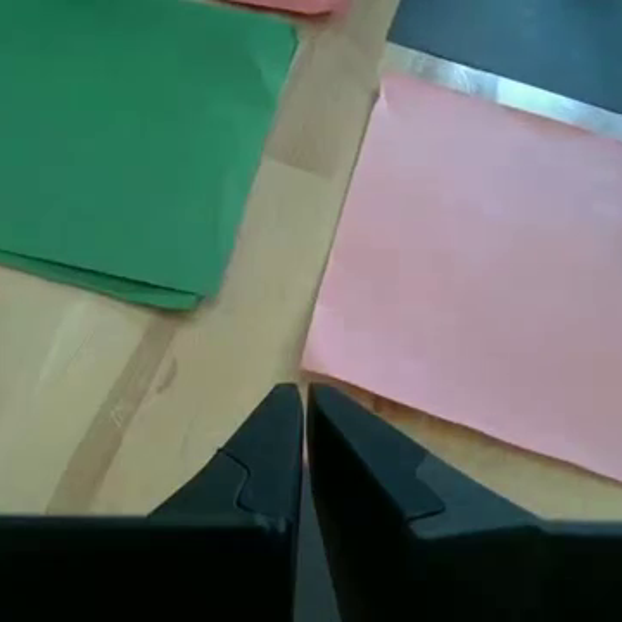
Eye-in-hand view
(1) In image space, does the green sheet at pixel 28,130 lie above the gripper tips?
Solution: Yes.
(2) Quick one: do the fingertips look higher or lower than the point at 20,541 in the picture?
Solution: Higher.
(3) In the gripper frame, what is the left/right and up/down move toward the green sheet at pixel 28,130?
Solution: Left by 0.128m; up by 0.047m.
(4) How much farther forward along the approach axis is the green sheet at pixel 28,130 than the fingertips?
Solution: 0.231m.
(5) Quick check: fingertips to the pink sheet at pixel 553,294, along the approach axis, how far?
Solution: 0.178m.
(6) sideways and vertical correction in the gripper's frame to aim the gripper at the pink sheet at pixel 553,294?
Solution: Right by 0.152m; down by 0.032m.
